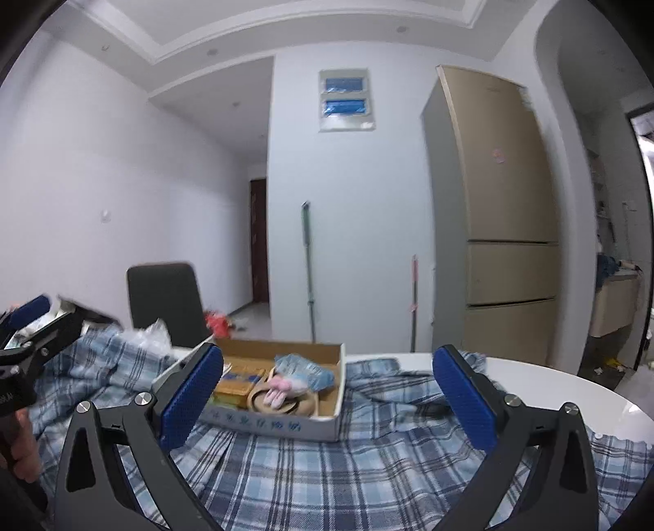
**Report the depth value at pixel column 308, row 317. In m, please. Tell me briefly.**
Roughly 1.42m from the viewpoint.

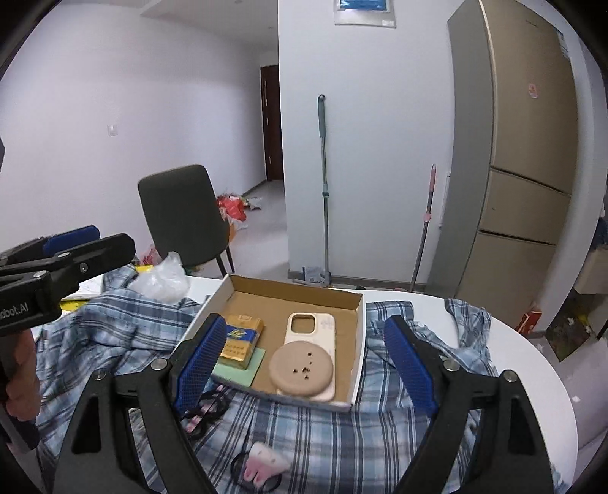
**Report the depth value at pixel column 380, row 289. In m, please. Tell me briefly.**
Roughly 1.50m from the viewpoint.

